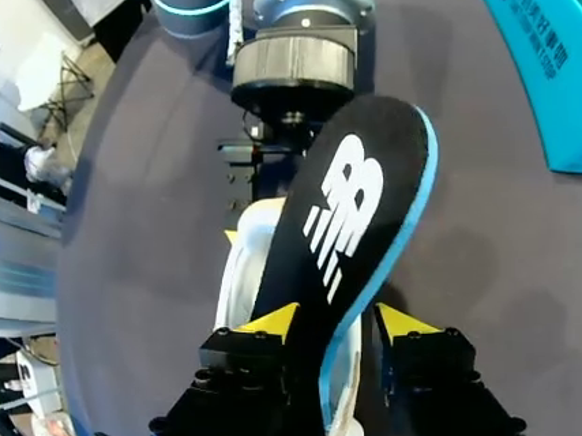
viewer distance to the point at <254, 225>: 148 mm
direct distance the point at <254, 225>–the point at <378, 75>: 228 mm
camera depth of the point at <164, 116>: 333 mm
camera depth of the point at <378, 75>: 271 mm
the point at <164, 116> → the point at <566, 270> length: 490 mm
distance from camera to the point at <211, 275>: 264 mm
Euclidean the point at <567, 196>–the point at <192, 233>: 388 mm
